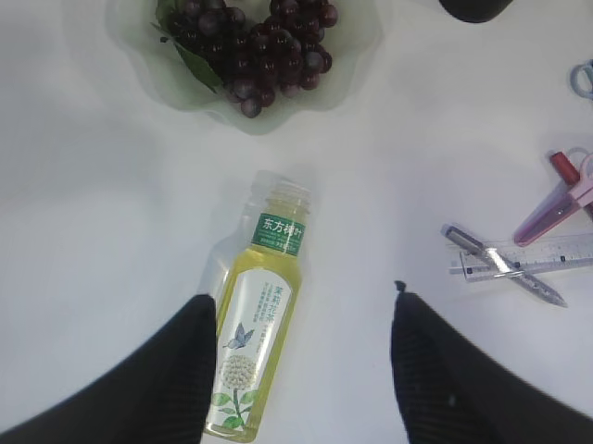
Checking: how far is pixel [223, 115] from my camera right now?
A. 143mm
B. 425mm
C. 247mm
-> B. 425mm
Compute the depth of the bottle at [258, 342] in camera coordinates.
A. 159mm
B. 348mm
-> B. 348mm
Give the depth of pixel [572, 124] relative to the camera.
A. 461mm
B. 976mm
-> A. 461mm
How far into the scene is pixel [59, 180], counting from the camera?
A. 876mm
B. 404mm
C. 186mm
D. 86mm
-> B. 404mm
